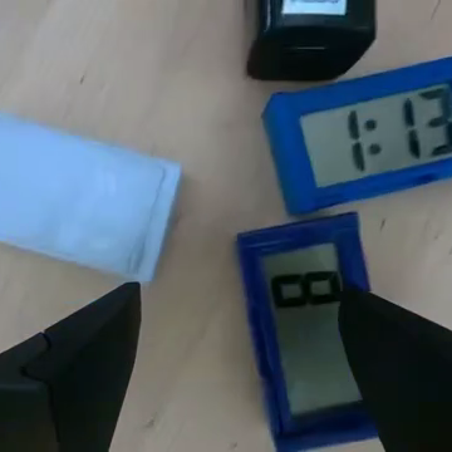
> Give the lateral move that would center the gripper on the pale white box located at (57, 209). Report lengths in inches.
left: 1.9 inches
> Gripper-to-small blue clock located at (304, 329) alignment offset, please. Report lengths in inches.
right: 0.7 inches, down: 0.4 inches
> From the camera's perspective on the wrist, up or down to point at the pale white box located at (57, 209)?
up
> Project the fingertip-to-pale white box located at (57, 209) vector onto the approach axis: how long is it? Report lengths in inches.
approximately 0.4 inches
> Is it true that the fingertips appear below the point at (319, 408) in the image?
no
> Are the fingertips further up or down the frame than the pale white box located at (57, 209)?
down
